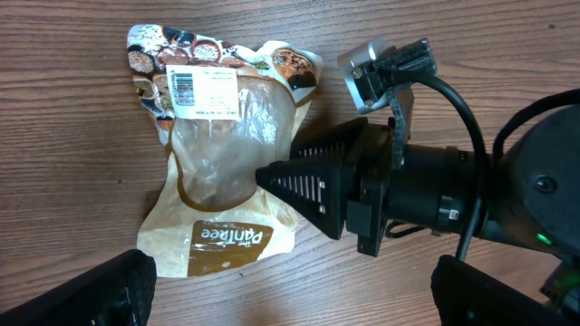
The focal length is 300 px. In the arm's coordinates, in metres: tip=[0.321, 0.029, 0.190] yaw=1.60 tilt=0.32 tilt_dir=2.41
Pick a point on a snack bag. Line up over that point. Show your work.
Snack bag: pixel (224, 93)
Going straight down, the gripper lands at: (244, 152)
Error right in the picture ≈ -0.017 m
Error up in the picture ≈ 0.056 m
Picture right, in the arm's axes = (cos(yaw), sin(yaw)) = (cos(1.60), sin(1.60)) = (-0.029, 1.000)
Picture up, in the arm's axes = (-sin(yaw), cos(yaw)) = (-1.000, -0.029)
Move = error right * picture right + error up * picture up = -0.017 * (-0.029, 1.000) + 0.056 * (-1.000, -0.029) = (-0.056, -0.019) m
New position = tip + move = (0.321, 0.029) + (-0.056, -0.019) = (0.265, 0.010) m
Length of the move = sqrt((-0.056)^2 + (-0.019)^2) = 0.059 m
Lined up before the move (within 0.02 m)? 0.059 >= 0.02, so no
